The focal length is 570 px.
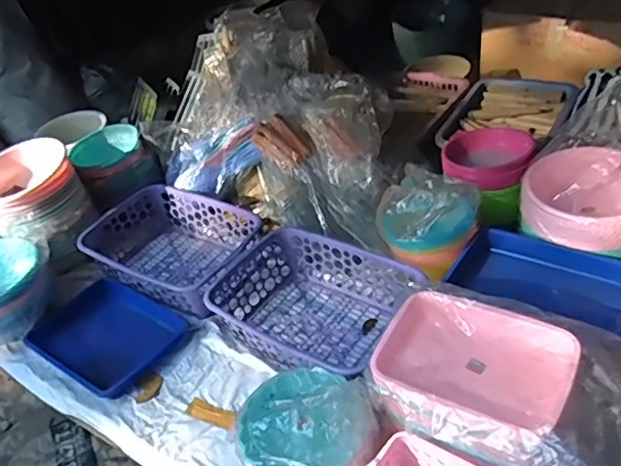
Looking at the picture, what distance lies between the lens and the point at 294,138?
1510mm

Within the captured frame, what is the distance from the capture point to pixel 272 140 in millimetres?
1505

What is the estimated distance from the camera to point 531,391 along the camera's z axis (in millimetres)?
924

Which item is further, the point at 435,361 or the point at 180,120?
the point at 180,120

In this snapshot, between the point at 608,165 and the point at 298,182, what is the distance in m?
0.713

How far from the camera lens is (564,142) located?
1.304 meters

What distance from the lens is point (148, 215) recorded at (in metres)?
1.660

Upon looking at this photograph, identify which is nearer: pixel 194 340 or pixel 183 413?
pixel 183 413

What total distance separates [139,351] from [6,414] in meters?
0.783

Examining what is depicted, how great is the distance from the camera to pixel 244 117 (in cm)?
159.4

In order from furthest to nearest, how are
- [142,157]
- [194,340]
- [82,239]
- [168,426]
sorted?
[142,157]
[82,239]
[194,340]
[168,426]

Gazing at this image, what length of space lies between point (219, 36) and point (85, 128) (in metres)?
0.537

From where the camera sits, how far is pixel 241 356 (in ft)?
4.267

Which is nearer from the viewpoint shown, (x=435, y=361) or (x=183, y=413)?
(x=435, y=361)

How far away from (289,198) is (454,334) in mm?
638

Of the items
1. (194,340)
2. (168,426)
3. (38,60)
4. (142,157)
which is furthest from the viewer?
(38,60)

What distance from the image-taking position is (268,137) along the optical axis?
1.505 metres

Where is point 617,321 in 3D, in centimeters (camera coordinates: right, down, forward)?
(59.1, 17.0, 110.6)

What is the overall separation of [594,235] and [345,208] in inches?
22.08

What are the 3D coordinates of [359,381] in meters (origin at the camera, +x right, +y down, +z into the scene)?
(0.088, 0.269, 1.039)

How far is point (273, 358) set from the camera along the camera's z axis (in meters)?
1.277

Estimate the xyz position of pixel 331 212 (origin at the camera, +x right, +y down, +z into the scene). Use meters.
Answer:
(0.053, -0.053, 1.456)

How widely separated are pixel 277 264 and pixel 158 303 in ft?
1.031
